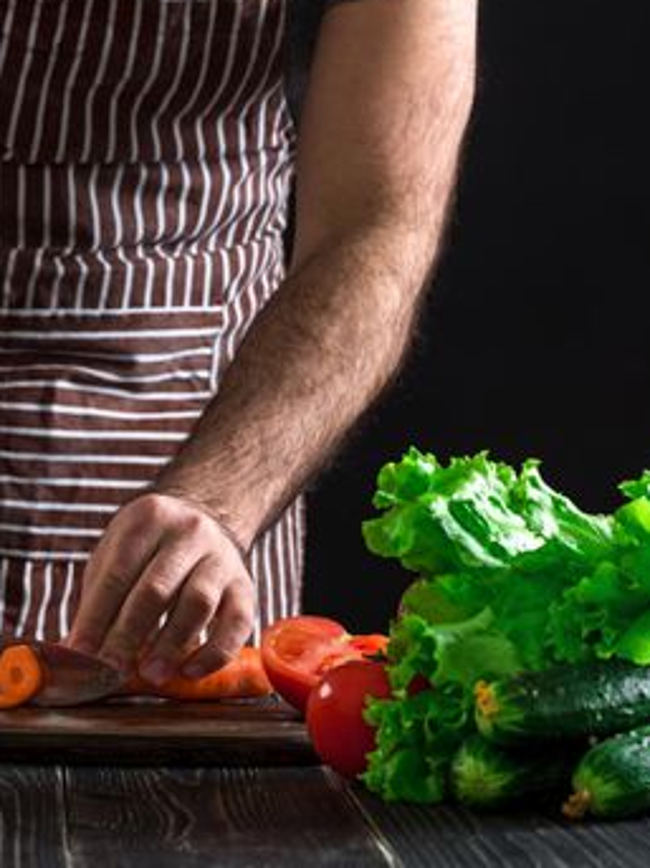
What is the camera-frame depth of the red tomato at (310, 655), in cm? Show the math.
Opposite edges: (337, 622), (276, 693)
Physical size parallel to the image plane ≈ 5.8 cm
Size in the image = sqrt((337 - 276)^2 + (693 - 622)^2) = 94 px
Focal length ≈ 3410 px
Depth = focal length * physical size / size in the image = 3410 * 5.8 / 94 = 210.4 cm
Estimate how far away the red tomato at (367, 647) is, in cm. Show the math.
Opposite edges: (349, 644), (389, 642)
Physical size parallel to the image plane ≈ 2.5 cm
Size in the image = sqrt((389 - 349)^2 + (644 - 642)^2) = 40 px
Depth = focal length * physical size / size in the image = 3410 * 2.5 / 40 = 213.1 cm
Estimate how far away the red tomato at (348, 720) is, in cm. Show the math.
Opposite edges: (373, 658), (339, 774)
Physical size parallel to the image plane ≈ 6.6 cm
Size in the image = sqrt((373 - 339)^2 + (774 - 658)^2) = 121 px
Depth = focal length * physical size / size in the image = 3410 * 6.6 / 121 = 186.0 cm
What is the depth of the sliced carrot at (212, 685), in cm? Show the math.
Opposite edges: (159, 694), (263, 662)
Physical size parallel to the image plane ≈ 6.8 cm
Size in the image = sqrt((263 - 159)^2 + (694 - 662)^2) = 109 px
Depth = focal length * physical size / size in the image = 3410 * 6.8 / 109 = 212.7 cm
